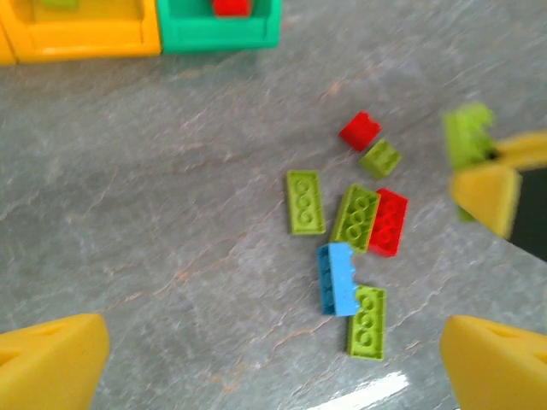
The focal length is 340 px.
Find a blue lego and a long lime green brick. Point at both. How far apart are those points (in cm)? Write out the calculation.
Blue lego: at (338, 288), depth ≈ 29.3 cm
Long lime green brick: at (367, 325), depth ≈ 31.5 cm
Gap in the image plane ≈ 5.2 cm
Depth gap = 31.5 − 29.3 = 2.2 cm
Distance = √(gap in the image plane² + depth gap²) = √(5.2² + 2.2²) = 5.6 cm
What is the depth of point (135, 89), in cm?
33.4
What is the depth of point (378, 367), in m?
0.31
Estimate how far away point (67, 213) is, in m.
0.29
